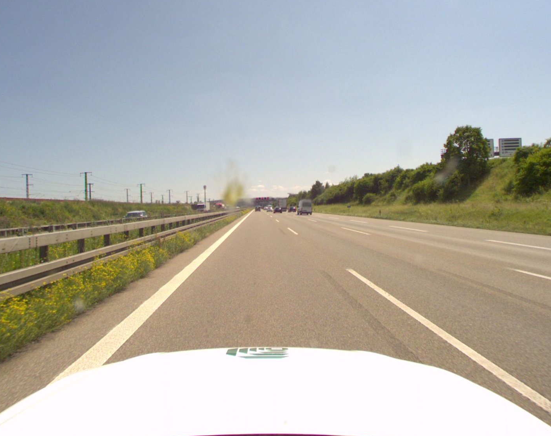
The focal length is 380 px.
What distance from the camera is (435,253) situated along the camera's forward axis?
40.1 feet

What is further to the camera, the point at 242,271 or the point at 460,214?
the point at 460,214

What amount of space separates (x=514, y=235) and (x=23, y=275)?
20137 mm

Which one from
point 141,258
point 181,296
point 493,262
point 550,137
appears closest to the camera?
point 181,296

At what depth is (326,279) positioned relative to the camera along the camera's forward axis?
8.00 m

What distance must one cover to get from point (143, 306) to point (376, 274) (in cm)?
511

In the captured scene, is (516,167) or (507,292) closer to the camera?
(507,292)

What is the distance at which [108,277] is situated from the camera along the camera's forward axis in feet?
20.9

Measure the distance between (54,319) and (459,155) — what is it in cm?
5246

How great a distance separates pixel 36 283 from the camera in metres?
5.14

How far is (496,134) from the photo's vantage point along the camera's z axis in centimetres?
7188

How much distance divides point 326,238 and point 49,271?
45.0 ft

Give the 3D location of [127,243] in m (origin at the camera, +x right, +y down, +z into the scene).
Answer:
(-3.56, 0.60, 8.81)

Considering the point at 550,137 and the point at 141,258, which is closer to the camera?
the point at 141,258

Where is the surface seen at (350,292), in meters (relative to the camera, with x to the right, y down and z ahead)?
(1.29, 1.28, 6.85)

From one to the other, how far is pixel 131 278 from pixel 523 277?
7.88m

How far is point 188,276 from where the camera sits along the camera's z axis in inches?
332

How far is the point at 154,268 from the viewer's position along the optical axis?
848 centimetres

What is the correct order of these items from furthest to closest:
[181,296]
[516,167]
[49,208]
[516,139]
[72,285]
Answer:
1. [516,139]
2. [49,208]
3. [516,167]
4. [181,296]
5. [72,285]

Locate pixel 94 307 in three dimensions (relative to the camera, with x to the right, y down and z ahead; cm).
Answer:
(-280, 136, 570)

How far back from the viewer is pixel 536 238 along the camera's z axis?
55.5 feet

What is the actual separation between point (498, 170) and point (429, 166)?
62.5ft

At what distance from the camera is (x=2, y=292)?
4.32 metres
